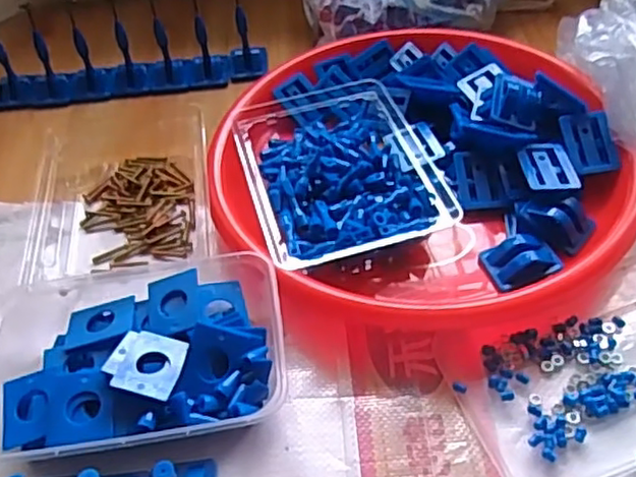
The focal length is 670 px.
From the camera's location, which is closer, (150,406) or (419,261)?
(150,406)

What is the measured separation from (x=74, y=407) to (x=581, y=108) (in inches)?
14.89

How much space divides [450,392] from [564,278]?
0.329ft

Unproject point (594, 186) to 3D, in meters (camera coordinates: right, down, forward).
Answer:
(0.197, -0.037, 0.473)

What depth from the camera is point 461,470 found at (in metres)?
0.351

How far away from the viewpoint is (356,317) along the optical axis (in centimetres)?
42.3

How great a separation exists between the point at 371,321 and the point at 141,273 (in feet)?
0.538

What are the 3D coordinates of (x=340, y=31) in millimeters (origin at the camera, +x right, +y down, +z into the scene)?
(20, -184, 593)

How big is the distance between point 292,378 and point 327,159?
0.162m

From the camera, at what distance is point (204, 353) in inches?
14.82

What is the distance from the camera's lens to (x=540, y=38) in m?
0.622

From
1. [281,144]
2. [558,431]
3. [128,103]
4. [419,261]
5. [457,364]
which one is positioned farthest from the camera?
[128,103]

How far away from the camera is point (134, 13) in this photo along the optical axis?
64.4 cm

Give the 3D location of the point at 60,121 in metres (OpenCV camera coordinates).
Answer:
(-0.227, -0.104, 0.602)

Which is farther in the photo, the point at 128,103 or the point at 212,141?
the point at 128,103

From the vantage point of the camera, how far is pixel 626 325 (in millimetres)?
395

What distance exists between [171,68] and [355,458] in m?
0.400

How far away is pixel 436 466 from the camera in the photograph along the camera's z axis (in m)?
0.354

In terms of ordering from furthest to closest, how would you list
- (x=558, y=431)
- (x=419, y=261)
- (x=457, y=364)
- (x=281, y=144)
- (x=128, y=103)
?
(x=128, y=103) → (x=281, y=144) → (x=419, y=261) → (x=457, y=364) → (x=558, y=431)

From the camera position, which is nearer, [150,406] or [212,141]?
[150,406]

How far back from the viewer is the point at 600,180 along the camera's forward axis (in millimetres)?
471

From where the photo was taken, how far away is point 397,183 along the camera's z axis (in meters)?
0.473

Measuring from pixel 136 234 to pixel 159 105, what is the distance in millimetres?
171
